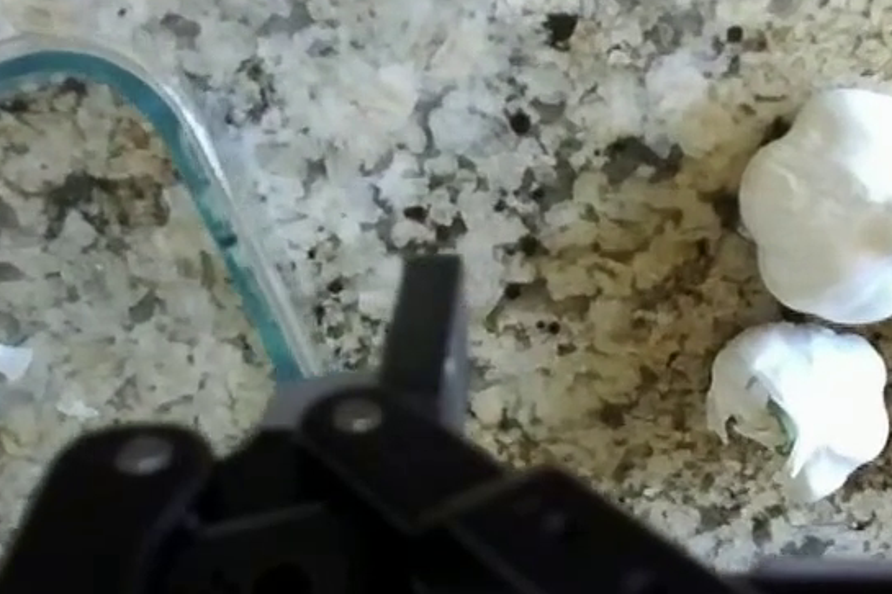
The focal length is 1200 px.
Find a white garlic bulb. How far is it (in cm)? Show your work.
Location: (794, 370)
Edges: (733, 340), (874, 457)
Apparent span = sqrt((874 - 733)^2 + (457 - 340)^2) = 183 px
True span ≈ 5.1 cm
Depth = focal length * true span / apparent span = 1200 * 5.1 / 183 = 33.4 cm
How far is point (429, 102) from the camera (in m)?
0.324
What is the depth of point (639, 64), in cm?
32.1
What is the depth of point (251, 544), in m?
0.111
